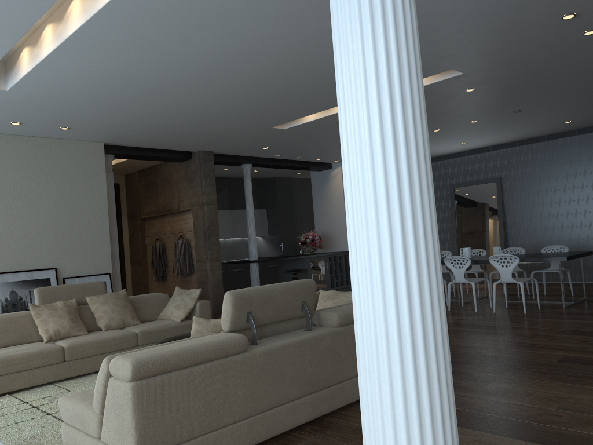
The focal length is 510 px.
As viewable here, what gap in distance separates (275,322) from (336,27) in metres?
2.81

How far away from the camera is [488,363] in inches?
181

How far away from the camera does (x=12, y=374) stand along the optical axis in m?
4.80

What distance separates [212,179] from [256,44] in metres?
4.93

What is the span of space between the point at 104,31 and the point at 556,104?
659 cm

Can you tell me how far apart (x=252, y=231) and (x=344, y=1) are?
9.51 m

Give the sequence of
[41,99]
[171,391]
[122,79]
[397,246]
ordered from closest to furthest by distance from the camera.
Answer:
[397,246] → [171,391] → [122,79] → [41,99]

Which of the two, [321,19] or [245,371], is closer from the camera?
[245,371]

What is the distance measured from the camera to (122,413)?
8.50 ft

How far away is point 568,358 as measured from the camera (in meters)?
4.57

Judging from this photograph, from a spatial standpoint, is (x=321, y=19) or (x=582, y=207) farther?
(x=582, y=207)

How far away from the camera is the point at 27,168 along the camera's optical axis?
7.11 metres

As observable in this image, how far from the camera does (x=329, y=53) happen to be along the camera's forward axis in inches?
193

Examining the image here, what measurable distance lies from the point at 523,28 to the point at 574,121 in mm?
5403

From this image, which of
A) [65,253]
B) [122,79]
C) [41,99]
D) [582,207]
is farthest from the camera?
[582,207]

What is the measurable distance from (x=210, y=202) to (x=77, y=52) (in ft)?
16.2

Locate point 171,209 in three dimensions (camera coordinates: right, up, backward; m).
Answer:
(-2.42, 0.25, -9.92)

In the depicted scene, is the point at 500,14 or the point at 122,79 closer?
the point at 500,14

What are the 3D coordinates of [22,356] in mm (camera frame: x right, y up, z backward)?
(-2594, -1268, -4859)

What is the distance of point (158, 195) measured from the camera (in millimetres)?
10247

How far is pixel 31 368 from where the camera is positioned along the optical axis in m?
4.91

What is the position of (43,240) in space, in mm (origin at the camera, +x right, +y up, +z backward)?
(-3538, -247, -7171)

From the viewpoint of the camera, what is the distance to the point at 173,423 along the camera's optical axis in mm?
2654
